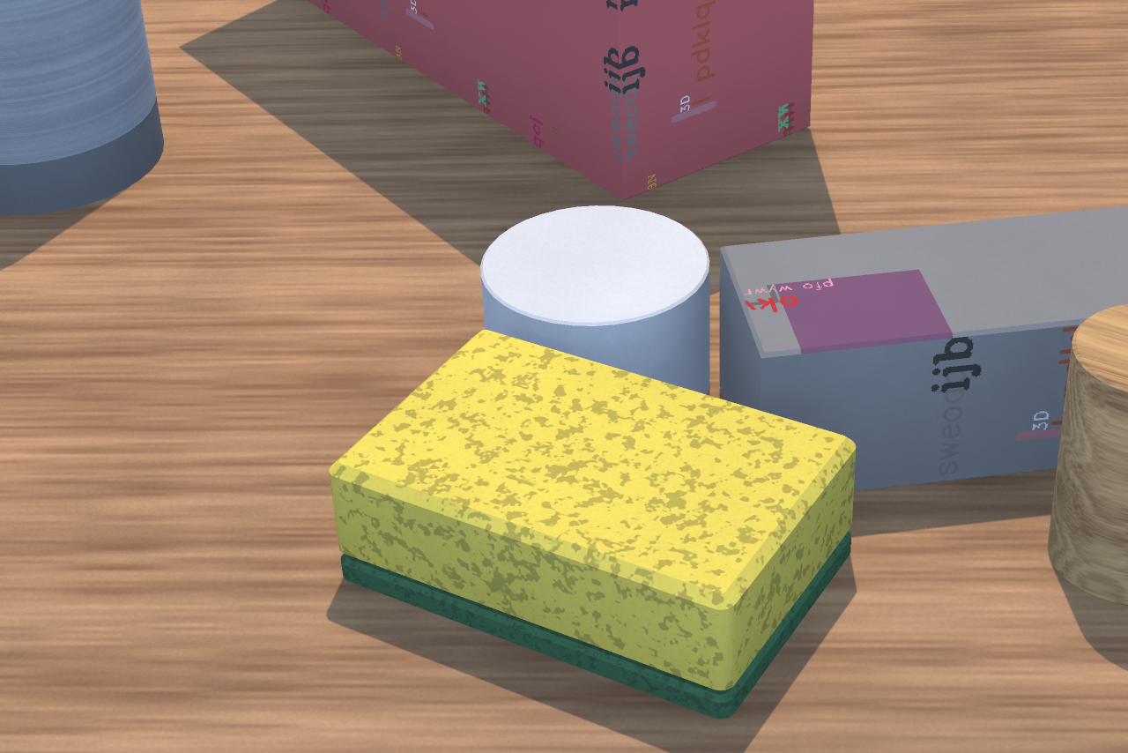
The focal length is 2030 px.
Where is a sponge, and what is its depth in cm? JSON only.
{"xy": [598, 518], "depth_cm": 37.1}
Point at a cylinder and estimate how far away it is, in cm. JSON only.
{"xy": [604, 290], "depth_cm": 43.0}
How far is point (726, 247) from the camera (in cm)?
43.2
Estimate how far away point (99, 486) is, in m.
0.433
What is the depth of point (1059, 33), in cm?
59.7
